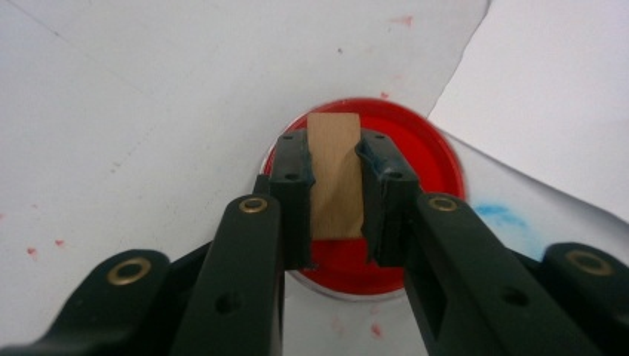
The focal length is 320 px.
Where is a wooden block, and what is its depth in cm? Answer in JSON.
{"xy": [333, 128], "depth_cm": 10.4}
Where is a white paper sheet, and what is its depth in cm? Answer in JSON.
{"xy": [533, 103], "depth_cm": 14.2}
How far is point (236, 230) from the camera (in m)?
0.07
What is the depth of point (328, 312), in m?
0.12
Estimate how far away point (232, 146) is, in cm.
14.6
